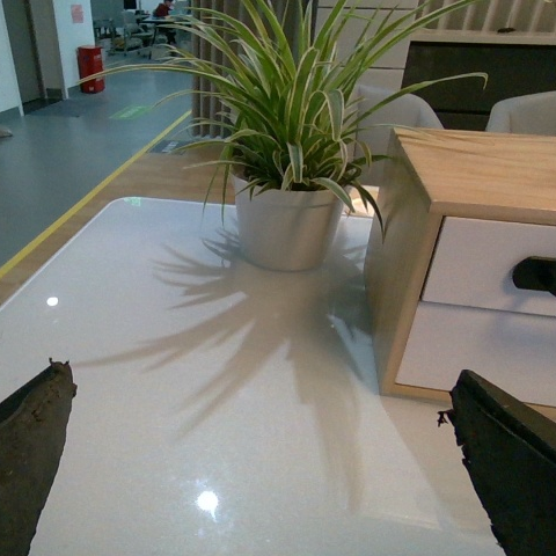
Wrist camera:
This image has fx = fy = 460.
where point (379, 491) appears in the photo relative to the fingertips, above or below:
Below
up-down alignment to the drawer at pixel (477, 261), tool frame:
Down 10 centimeters
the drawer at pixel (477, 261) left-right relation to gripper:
Right
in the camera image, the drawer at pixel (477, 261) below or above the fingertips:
Above
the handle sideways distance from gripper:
Right 24 centimeters
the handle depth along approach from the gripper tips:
22 centimeters
